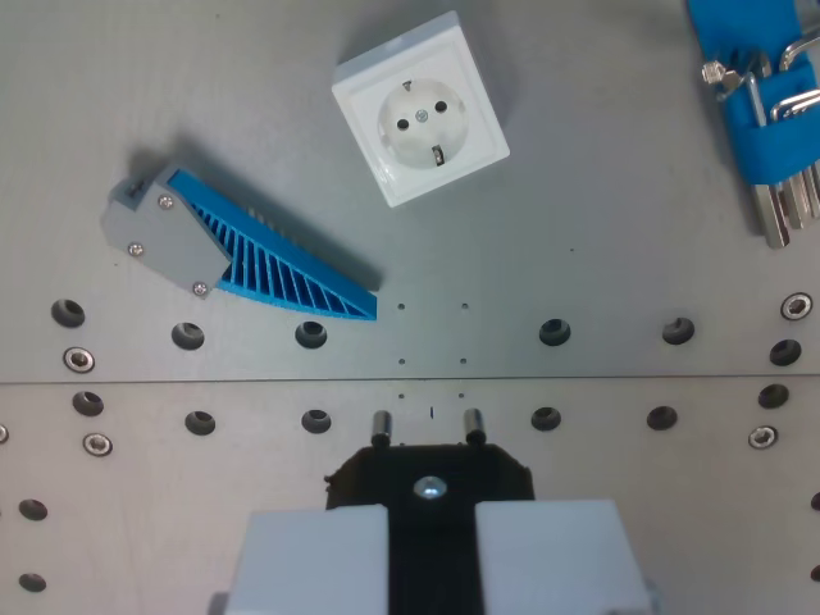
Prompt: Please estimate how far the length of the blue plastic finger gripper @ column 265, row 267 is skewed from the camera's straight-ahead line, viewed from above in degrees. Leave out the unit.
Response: 52

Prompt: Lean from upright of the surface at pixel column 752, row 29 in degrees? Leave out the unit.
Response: 83

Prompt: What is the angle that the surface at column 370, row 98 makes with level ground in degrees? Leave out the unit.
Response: 5

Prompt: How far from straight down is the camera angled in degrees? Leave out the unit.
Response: 28

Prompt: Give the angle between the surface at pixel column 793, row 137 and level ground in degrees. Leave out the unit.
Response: 8

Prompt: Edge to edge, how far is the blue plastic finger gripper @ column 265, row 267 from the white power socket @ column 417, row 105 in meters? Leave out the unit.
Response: 0.06

